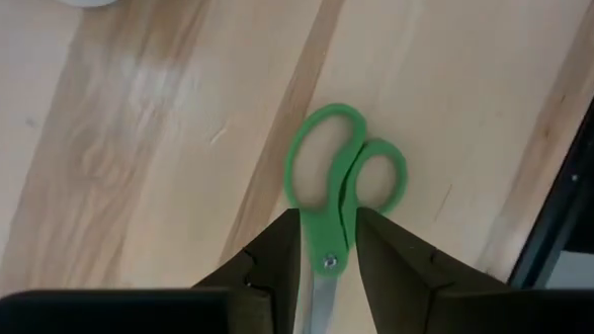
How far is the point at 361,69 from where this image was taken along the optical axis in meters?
0.152

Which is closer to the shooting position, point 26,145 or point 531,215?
point 26,145

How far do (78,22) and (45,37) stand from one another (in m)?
0.015

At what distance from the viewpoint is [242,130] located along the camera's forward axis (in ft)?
0.493

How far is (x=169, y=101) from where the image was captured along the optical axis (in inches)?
5.75

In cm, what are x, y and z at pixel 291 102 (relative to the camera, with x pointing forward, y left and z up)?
(15.1, 0.2, 2.9)

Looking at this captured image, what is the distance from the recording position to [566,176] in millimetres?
166

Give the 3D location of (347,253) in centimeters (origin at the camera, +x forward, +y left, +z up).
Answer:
(15.9, -2.5, -4.2)

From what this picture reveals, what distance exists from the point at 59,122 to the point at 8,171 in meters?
0.031

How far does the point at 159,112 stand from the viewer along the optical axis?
0.480 feet

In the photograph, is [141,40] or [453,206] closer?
[141,40]

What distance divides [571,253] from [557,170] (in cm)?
4.6

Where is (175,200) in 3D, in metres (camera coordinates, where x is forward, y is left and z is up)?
(0.151, 0.056, -0.016)

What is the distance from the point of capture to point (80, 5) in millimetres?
134

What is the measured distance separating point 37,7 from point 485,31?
0.654 ft

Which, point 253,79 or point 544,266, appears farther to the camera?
point 544,266

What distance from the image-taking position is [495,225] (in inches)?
6.57

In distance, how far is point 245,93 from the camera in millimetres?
149

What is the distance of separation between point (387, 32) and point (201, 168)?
106 mm

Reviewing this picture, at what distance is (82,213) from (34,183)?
0.076 feet

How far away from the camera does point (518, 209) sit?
0.167 m
